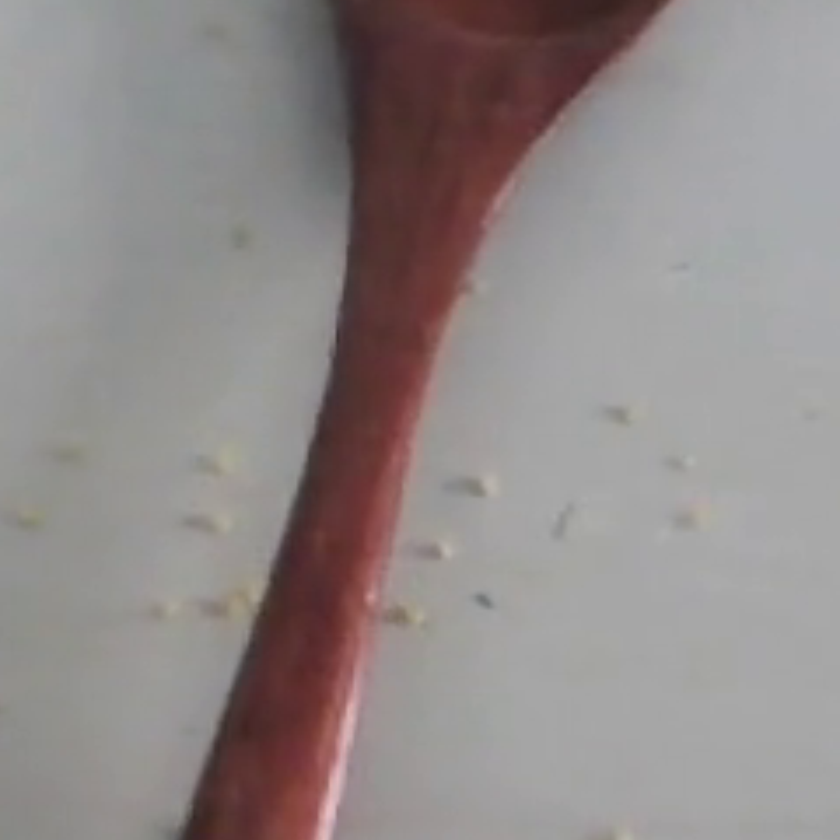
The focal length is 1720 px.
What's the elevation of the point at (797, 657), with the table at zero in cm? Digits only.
0.0

